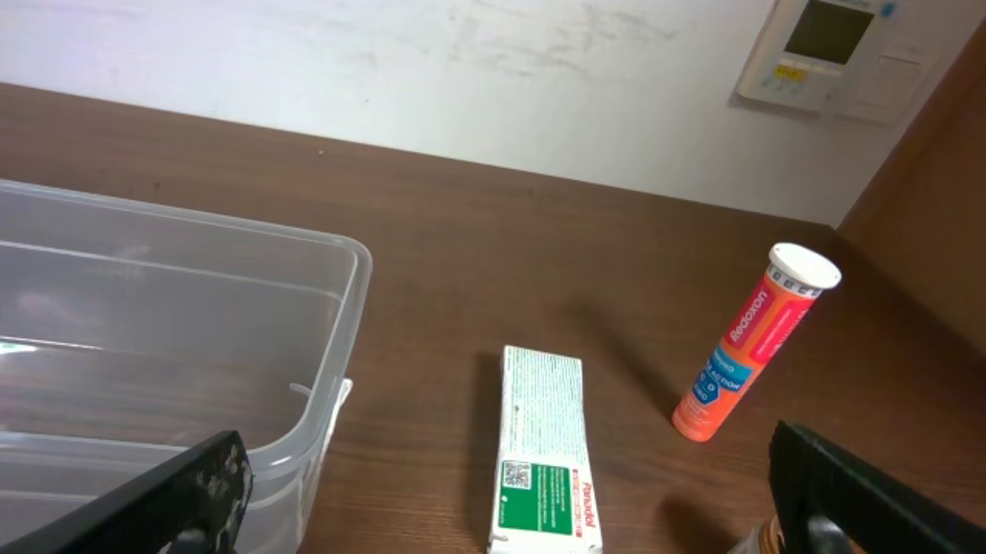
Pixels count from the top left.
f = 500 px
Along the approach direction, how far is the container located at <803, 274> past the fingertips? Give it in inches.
Approx. 6.0 in.
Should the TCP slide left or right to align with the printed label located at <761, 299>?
Pretty sure it's right.
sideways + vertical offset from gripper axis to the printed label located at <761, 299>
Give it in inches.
It's 5.7 in to the right and 2.0 in down in the gripper's frame.
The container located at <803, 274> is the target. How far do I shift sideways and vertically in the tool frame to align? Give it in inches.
The sideways and vertical offset from the gripper's axis to the container located at <803, 274> is 6.1 in to the right and 1.2 in down.
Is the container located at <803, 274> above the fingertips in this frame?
Yes.
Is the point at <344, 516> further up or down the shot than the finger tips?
In the shot, the point at <344, 516> appears further down.
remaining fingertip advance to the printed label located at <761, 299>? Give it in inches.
Looks like 6.4 in.
